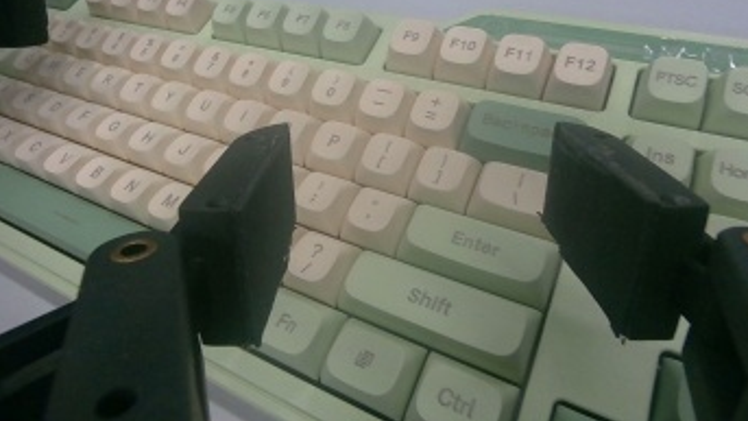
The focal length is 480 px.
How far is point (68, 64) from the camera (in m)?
0.211
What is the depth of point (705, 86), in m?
0.131
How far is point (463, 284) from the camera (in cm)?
12.1
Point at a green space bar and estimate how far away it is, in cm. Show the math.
Location: (70, 223)
Edge pixels: (40, 239), (62, 189)
Apparent span = √((62 - 40)² + (239 - 189)²) = 55 px
Real span ≈ 1.8 cm
Depth = focal length · real span / apparent span = 480 · 1.8 / 55 = 15.7 cm
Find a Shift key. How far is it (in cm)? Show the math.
Location: (437, 310)
Edge pixels: (348, 280), (532, 348)
Apparent span = √((532 - 348)² + (348 - 280)²) = 196 px
Real span ≈ 4.8 cm
Depth = focal length · real span / apparent span = 480 · 4.8 / 196 = 11.8 cm
